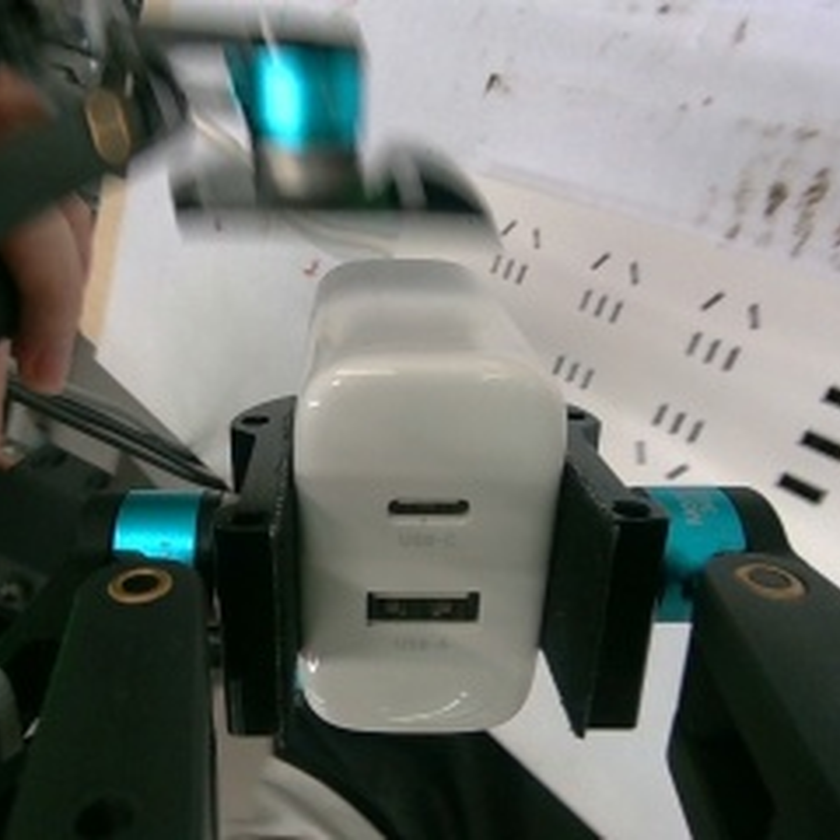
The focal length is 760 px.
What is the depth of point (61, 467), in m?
0.142
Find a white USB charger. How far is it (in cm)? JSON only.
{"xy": [428, 435], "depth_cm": 8.6}
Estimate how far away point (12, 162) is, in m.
0.108
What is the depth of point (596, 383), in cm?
26.8
